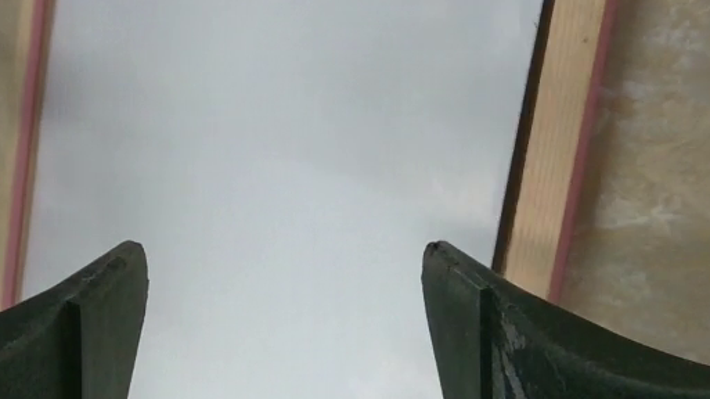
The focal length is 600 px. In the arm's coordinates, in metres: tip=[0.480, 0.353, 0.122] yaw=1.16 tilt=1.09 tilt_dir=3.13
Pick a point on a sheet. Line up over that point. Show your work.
Sheet: at (288, 86)
Spot straight below the gripper: (450, 245)
Gap right in the image: about -0.076 m
Gap up in the image: about 0.073 m
Image right, in the arm's axes = (cos(yaw), sin(yaw)) = (cos(1.16), sin(1.16)) = (0.399, 0.917)
Image up, in the arm's axes = (-sin(yaw), cos(yaw)) = (-0.917, 0.399)
Move = gap right * image right + gap up * image up = -0.076 * (0.399, 0.917) + 0.073 * (-0.917, 0.399) = (-0.097, -0.041) m
Goal = tip + move = (0.480, 0.353) + (-0.097, -0.041) = (0.383, 0.312) m
Distance to move = sqrt((-0.097)^2 + (-0.041)^2) = 0.105 m
Lined up before the move (within 0.02 m)? 0.105 >= 0.02, so no
